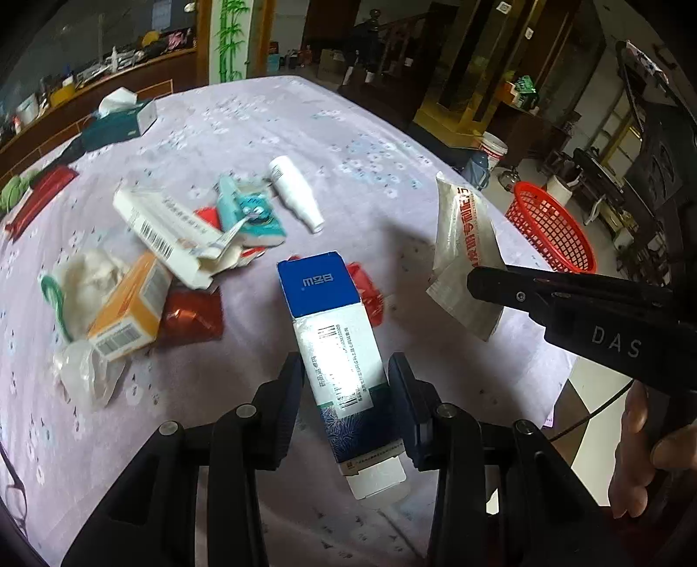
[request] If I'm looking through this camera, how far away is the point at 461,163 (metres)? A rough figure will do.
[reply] Approximately 1.91 metres.
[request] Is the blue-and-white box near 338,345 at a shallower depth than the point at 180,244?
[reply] Yes.
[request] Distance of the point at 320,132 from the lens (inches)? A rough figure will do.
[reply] Approximately 15 inches.
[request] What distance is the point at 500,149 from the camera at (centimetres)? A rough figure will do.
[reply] Approximately 187 centimetres.
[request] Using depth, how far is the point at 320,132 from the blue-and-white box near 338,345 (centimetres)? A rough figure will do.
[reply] Approximately 38 centimetres.
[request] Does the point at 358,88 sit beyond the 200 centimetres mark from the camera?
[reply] Yes.
